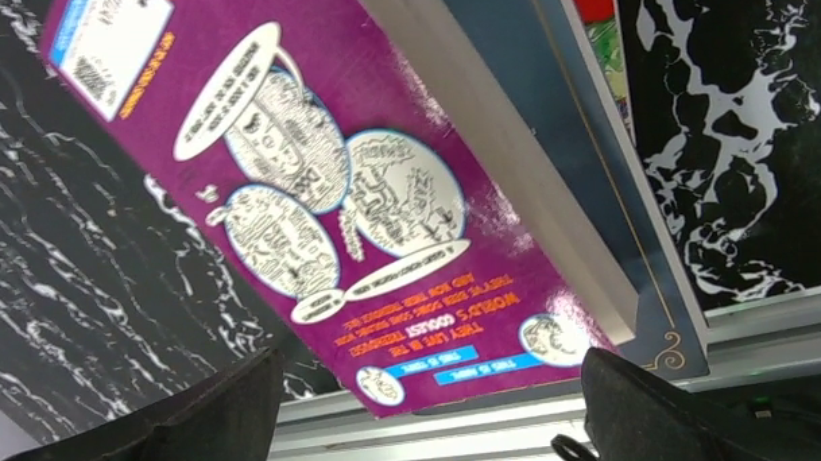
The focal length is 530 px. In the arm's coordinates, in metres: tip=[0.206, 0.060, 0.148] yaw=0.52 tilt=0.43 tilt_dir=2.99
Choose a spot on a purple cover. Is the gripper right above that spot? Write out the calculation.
Purple cover: pixel (252, 88)
Spot straight below the gripper: (469, 287)
Offset right in the image ≈ -0.071 m
Offset up in the image ≈ 0.061 m
Image right, in the arm's axes = (cos(yaw), sin(yaw)) = (cos(0.52), sin(0.52)) = (0.868, 0.497)
Image up, in the arm's axes = (-sin(yaw), cos(yaw)) = (-0.497, 0.868)
Move = offset right · image right + offset up · image up = -0.071 · (0.868, 0.497) + 0.061 · (-0.497, 0.868) = (-0.092, 0.018) m
Goal = tip + move = (0.206, 0.060) + (-0.092, 0.018) = (0.114, 0.078) m
Distance to move = √((-0.092)² + 0.018²) = 0.094 m
Lined up (within 0.02 m)? 0.094 ≥ 0.02, so no
